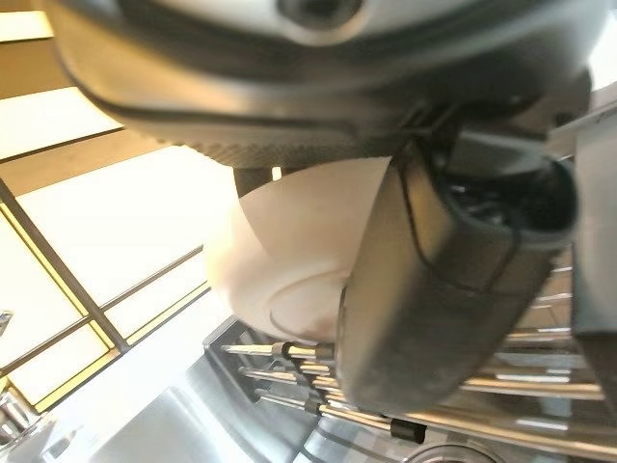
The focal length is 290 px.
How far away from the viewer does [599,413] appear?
95 millimetres

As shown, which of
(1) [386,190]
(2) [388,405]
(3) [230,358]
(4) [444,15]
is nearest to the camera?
(4) [444,15]

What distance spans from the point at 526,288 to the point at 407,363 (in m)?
0.034

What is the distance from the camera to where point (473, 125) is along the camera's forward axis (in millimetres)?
51

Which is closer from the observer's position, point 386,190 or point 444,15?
point 444,15

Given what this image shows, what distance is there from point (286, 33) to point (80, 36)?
3.0cm

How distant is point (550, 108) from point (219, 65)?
0.056m

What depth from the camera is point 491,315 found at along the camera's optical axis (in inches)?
2.37

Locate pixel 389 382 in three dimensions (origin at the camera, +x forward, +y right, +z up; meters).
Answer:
(0.082, 0.019, -0.038)

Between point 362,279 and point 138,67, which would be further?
point 362,279

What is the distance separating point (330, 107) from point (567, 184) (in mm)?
45

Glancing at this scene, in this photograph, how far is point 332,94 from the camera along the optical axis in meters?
0.050

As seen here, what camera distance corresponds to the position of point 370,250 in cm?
7.0

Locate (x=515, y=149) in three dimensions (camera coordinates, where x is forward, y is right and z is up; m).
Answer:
(0.052, 0.034, 0.017)

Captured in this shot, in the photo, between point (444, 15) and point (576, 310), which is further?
point (576, 310)

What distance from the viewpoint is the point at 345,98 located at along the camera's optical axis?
0.165 feet

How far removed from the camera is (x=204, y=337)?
350 millimetres

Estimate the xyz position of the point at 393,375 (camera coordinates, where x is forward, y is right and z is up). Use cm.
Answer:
(8.0, 2.0, -3.5)

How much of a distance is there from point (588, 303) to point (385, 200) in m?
0.071

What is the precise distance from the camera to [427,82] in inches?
1.86

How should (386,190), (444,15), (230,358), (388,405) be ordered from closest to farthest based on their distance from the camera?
(444,15)
(386,190)
(388,405)
(230,358)

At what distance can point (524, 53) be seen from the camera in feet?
0.145
